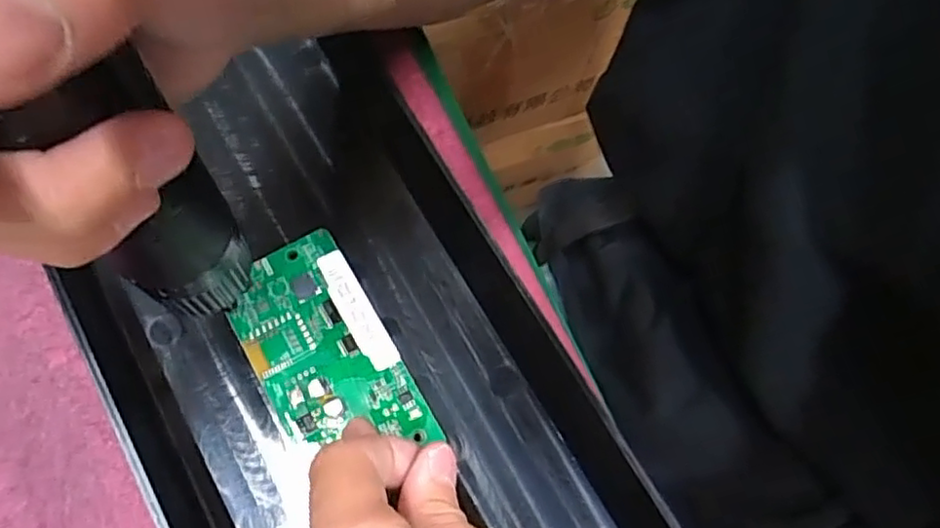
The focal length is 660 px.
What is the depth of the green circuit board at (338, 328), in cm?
24.2
